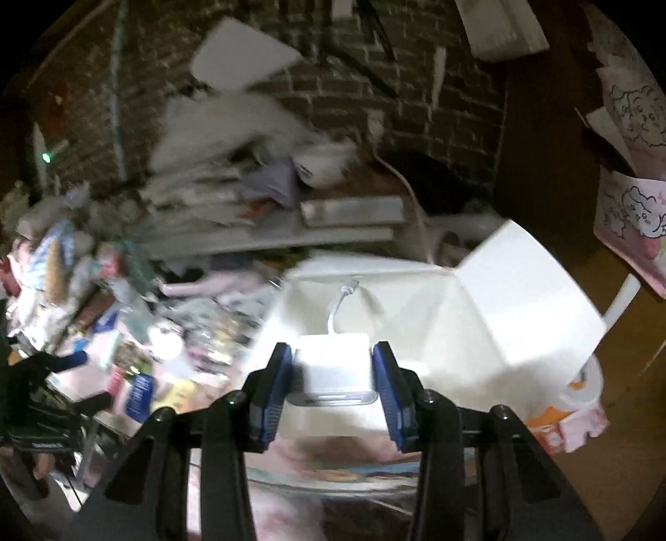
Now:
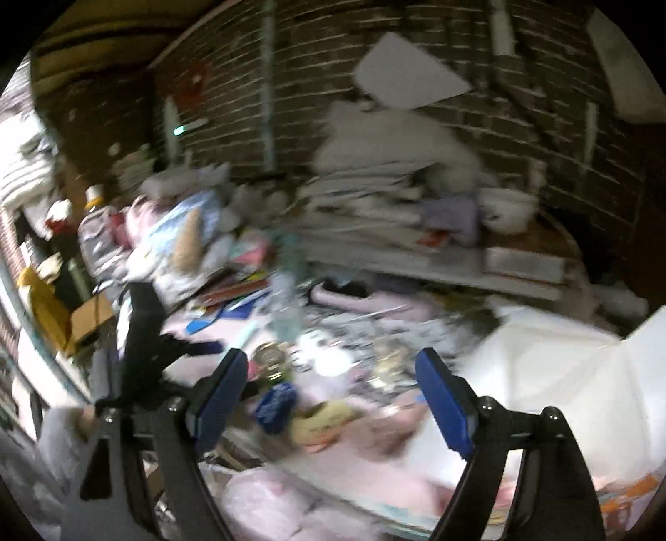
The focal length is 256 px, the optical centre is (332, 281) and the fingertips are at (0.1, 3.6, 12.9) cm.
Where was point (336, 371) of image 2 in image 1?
[172, 353]
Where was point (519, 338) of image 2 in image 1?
[316, 287]
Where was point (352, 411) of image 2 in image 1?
[196, 386]
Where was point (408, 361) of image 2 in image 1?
[245, 330]
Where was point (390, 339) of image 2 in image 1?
[229, 313]
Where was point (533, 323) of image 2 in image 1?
[327, 270]
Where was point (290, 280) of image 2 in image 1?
[126, 282]
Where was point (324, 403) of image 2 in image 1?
[172, 385]
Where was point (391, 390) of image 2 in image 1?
[231, 360]
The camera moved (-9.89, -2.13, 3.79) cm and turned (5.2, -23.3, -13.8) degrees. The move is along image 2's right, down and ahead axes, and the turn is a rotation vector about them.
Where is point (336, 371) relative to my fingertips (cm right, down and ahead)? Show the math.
Same point in image 1: (172, 353)
Lens distortion: too large to triangulate
Depth by eye ≈ 26.1 cm
Right of the camera ≈ 0.4 cm
Down from the camera ≈ 9.5 cm
Offset = (right, down, depth) - fingertips = (0.4, 9.5, 26.1) - (0.1, 3.6, 12.9) = (0.3, 5.9, 13.2) cm
Between the fingers? no
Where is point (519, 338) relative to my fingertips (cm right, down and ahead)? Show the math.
Same point in image 1: (316, 287)
Lens distortion: too large to triangulate
Depth by eye ≈ 17.6 cm
Right of the camera ≈ 16.4 cm
Down from the camera ≈ 5.0 cm
Offset = (right, down, depth) - fingertips = (16.4, 5.0, 17.6) - (0.1, 3.6, 12.9) = (16.3, 1.4, 4.7) cm
Between the fingers? no
